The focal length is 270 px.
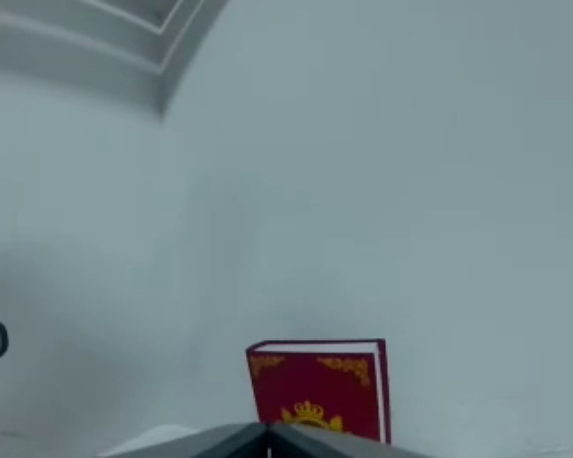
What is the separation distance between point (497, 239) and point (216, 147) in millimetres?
475

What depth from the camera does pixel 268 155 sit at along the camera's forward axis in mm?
450

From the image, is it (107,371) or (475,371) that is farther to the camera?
(107,371)

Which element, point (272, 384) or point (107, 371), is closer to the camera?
point (272, 384)

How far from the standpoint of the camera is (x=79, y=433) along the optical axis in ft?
0.93

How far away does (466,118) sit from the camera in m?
0.30

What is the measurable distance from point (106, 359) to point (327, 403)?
1.262 ft

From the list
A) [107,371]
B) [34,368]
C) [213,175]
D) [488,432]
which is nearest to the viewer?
[488,432]

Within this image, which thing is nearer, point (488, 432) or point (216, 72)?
point (488, 432)

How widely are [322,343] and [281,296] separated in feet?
0.43

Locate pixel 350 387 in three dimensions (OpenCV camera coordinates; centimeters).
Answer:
(6.9, 15.9, 24.0)

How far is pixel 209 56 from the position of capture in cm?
56.0

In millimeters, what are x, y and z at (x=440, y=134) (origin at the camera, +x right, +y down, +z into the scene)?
(190, -124, 320)

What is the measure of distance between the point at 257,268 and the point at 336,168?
0.20m

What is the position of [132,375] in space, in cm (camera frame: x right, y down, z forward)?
(-28.6, 26.1, 40.2)

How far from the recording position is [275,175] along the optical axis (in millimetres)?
438

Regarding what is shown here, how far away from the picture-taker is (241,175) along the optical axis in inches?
18.75

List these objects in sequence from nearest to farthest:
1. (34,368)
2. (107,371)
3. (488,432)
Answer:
1. (488,432)
2. (34,368)
3. (107,371)

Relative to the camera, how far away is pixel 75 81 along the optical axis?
1.498 ft

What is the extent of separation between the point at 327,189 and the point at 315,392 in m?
0.27

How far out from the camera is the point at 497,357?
252 mm

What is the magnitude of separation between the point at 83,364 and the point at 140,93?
615mm

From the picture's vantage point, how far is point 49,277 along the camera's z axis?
0.34m
